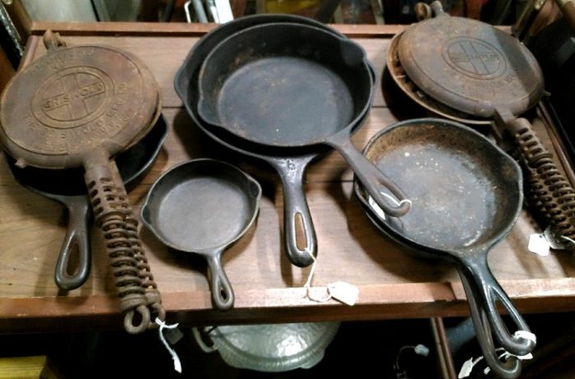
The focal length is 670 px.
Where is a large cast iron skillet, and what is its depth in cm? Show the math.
Position in the image: (268, 155)
Opposite edges: (213, 29), (312, 261)
Span in the image = √((312 − 213)² + (261 − 29)²) = 252 px
Actual span ≈ 29.5 cm
Distance = focal length × actual span ÷ span in the image = 670 × 29.5 ÷ 252 = 78.4 cm
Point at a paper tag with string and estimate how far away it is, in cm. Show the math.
Position in the image: (167, 345)
Opposite edges: (157, 317), (180, 372)
Span in the image = √((180 − 157)² + (372 − 317)²) = 60 px
Actual span ≈ 6.5 cm
Distance = focal length × actual span ÷ span in the image = 670 × 6.5 ÷ 60 = 72.6 cm
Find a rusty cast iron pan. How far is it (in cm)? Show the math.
Position in the image: (453, 204)
Opposite edges: (411, 121), (529, 350)
Span in the image = √((529 − 411)² + (350 − 121)²) = 258 px
Actual span ≈ 31.5 cm
Distance = focal length × actual span ÷ span in the image = 670 × 31.5 ÷ 258 = 81.8 cm
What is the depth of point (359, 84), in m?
0.874
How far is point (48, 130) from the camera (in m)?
0.764
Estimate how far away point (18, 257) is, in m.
0.765
